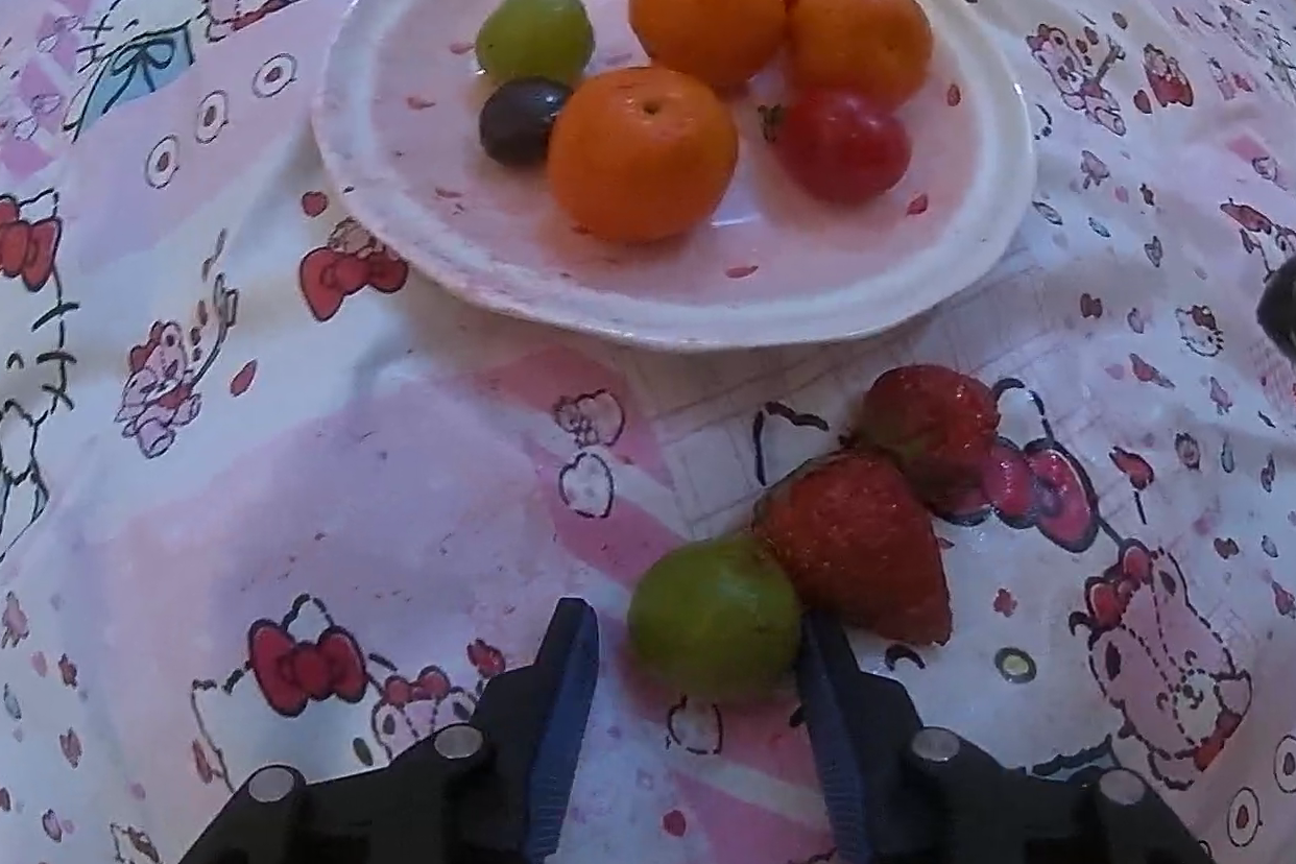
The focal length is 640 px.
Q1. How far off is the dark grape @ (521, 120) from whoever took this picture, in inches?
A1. 5 in

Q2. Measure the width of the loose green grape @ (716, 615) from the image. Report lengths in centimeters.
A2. 3 cm

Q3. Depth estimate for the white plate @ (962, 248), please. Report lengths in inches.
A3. 5 in

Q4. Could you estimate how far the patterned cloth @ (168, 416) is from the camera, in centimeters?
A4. 12 cm

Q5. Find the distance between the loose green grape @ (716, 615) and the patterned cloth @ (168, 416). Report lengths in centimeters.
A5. 13 cm

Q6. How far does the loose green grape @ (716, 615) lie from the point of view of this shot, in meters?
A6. 0.11 m

